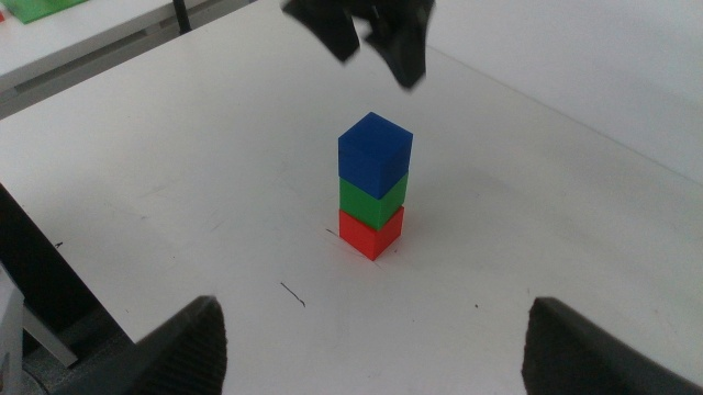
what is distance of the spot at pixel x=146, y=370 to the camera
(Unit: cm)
8.1
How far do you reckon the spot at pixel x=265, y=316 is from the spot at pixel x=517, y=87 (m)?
0.511
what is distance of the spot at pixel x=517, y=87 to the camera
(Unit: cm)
75.0
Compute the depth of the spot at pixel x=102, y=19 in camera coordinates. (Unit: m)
0.832
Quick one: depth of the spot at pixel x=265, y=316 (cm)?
49.8
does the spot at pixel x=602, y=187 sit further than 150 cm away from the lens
no
